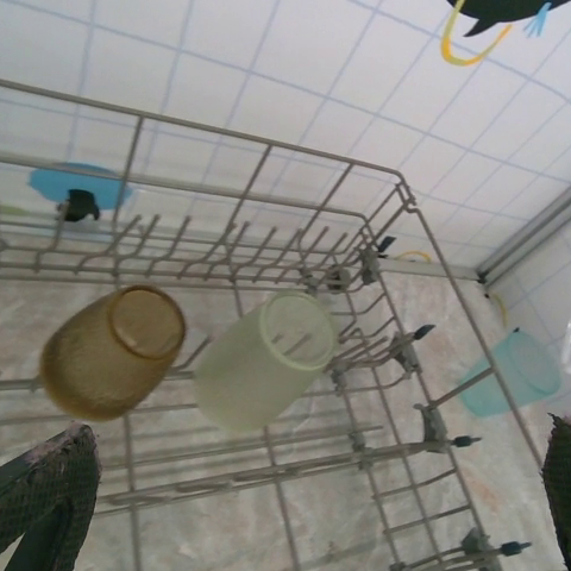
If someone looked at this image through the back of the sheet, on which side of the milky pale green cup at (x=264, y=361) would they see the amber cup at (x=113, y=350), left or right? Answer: Right
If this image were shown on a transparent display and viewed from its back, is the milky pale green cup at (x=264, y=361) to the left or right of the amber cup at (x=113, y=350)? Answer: Left
